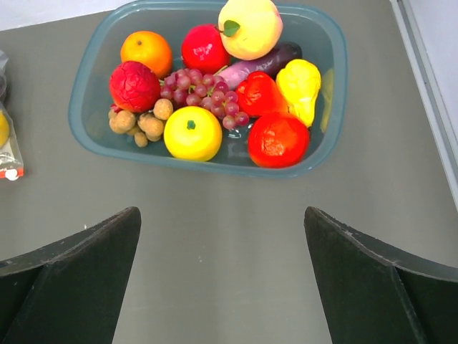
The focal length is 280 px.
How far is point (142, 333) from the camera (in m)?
0.369
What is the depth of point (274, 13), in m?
0.353
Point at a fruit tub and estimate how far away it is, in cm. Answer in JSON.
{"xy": [309, 26], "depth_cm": 39.1}
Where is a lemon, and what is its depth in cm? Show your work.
Position in the image: (193, 132)
Opposite edges: (164, 129), (222, 137)
Size in pixels = √((222 − 164)² + (137 − 129)²) = 59 px
Physical size ≈ 7.8 cm
Distance from the camera = focal length × physical size / size in pixels = 280 × 7.8 / 59 = 37.0 cm
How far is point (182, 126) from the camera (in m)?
0.359
